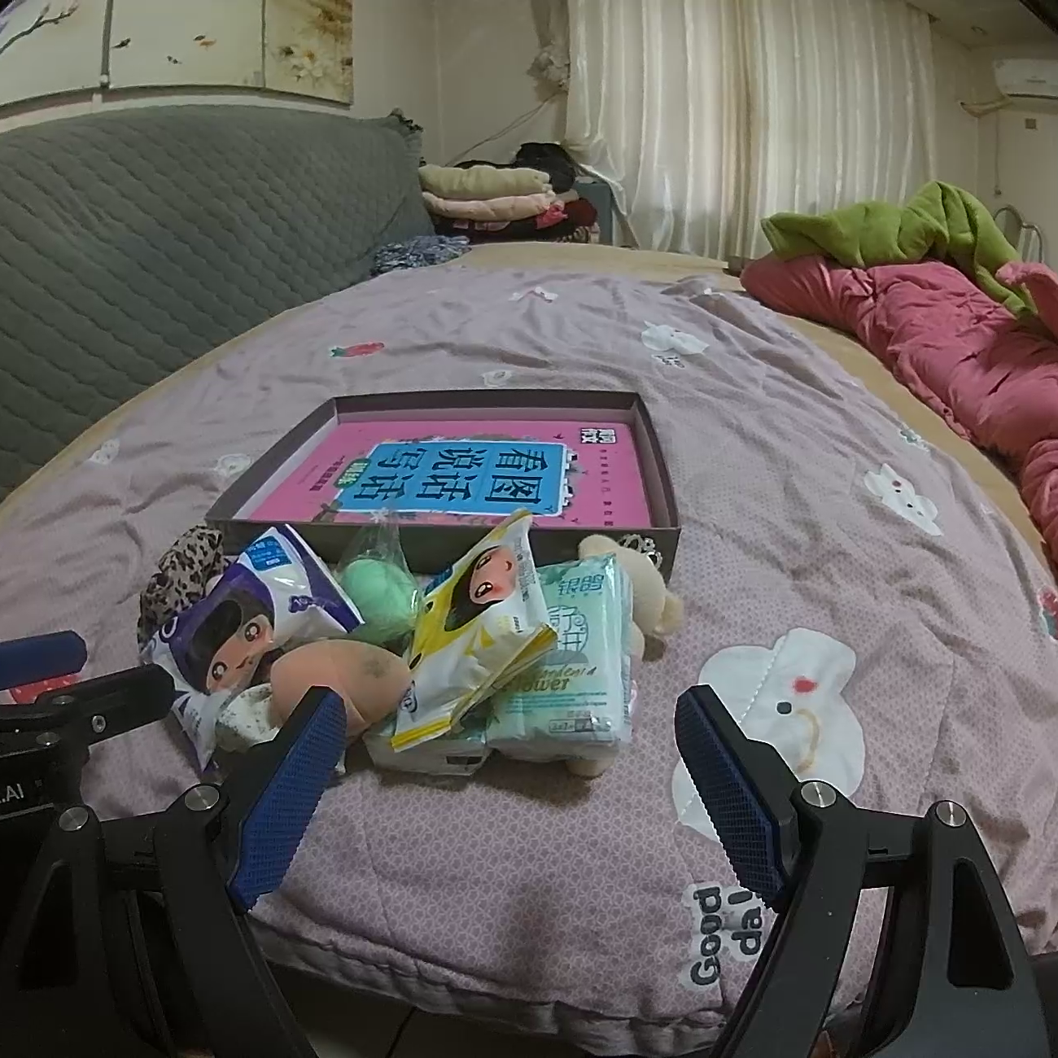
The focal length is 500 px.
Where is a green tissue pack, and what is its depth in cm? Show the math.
Location: (580, 660)
Edges: (548, 761), (601, 555)
Apparent size = √((601 - 548)² + (761 - 555)²) = 213 px
Real size ≈ 8.4 cm
Depth = focal length · real size / apparent size = 500 · 8.4 / 213 = 19.7 cm
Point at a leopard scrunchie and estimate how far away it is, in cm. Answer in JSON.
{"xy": [185, 561], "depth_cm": 22.8}
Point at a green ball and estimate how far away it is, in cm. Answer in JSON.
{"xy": [378, 589], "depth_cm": 23.2}
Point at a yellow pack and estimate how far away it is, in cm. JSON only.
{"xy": [483, 627], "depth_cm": 18.7}
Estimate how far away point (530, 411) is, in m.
0.45
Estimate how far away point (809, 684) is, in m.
0.21
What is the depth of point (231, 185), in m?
0.69
